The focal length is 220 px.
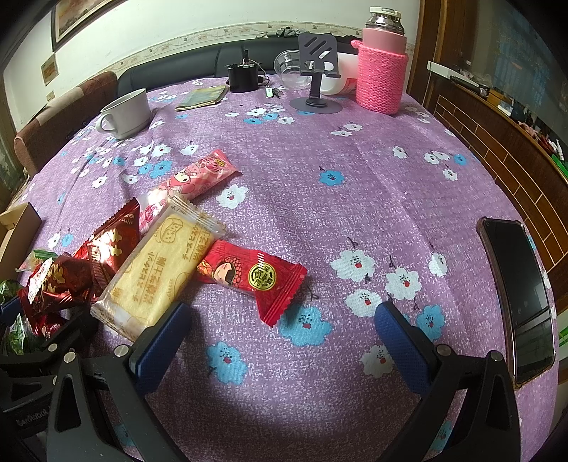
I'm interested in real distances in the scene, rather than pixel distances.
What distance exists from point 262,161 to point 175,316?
151 millimetres

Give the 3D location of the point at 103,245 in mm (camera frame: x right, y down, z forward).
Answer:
(-114, 4, 104)

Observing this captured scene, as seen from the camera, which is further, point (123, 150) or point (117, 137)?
point (117, 137)

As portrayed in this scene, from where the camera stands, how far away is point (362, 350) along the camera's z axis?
0.323 ft

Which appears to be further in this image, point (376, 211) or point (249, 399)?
point (376, 211)

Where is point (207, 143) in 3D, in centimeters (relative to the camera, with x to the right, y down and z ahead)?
(-8.3, -10.5, 21.4)

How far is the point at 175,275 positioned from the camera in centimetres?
10.8

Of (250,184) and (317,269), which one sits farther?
(250,184)

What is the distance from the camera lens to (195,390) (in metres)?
0.085

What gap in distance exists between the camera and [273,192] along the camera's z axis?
16.6 cm

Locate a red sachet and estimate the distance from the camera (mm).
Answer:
[252, 277], 99 mm

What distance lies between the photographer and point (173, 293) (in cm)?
10.4

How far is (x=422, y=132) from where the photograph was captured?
244mm

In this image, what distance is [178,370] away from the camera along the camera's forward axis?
91 millimetres

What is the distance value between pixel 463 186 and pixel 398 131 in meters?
0.117

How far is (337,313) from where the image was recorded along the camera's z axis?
0.111m

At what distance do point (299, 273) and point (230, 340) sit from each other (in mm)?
50
